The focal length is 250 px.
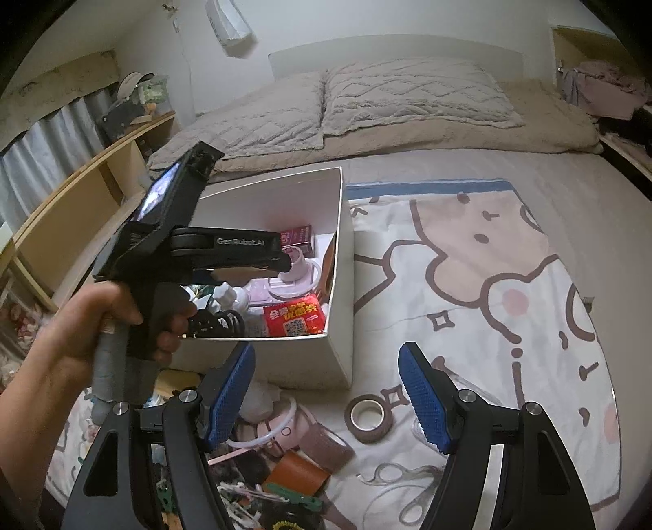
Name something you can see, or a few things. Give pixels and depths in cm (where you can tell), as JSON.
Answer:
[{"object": "cartoon blanket", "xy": [489, 285], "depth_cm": 27.1}, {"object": "brown tape roll", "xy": [368, 418], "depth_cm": 19.2}, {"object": "box", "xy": [338, 326]}]

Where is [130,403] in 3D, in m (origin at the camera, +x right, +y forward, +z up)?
(-0.126, 0.108, -0.078)

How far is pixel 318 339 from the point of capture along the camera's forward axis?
0.16 metres

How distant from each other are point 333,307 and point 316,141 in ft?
2.12

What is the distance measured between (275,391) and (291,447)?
0.186 feet

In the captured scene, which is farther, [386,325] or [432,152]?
[432,152]

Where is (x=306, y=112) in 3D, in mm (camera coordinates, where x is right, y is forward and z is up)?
(-68, 665, 530)

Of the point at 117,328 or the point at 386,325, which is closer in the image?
the point at 117,328

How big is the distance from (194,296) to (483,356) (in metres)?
0.39

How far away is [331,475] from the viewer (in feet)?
0.57

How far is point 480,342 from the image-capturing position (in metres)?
0.23

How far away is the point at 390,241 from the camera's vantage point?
362 mm

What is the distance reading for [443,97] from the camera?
0.56 meters

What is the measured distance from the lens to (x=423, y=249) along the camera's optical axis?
1.108ft

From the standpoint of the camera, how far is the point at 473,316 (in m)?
0.25

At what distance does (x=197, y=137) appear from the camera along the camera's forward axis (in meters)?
0.72

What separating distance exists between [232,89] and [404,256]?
1110 mm

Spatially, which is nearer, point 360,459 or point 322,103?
point 360,459
